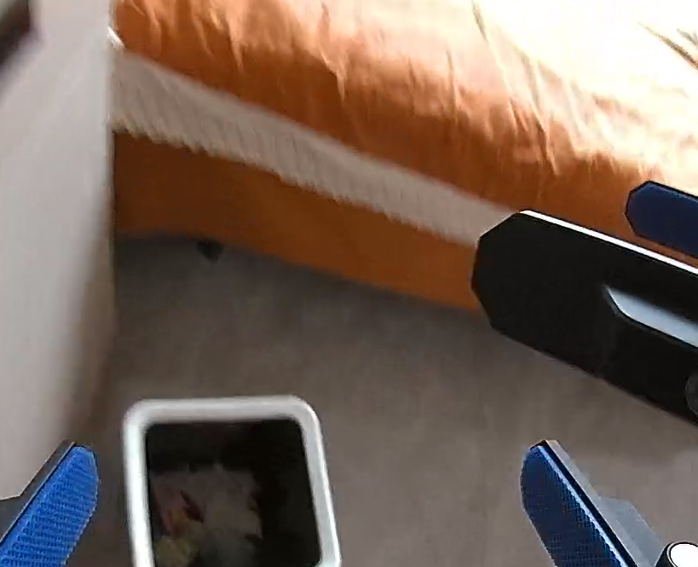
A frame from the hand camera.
Query: At what distance from the camera does the white square trash bin near 137,504 appear?
Result: 44.7 centimetres
Query: please estimate depth for the spot at 589,280
Result: 6.8 centimetres
Query: the depth at the spot at 458,289?
Result: 87.0 centimetres
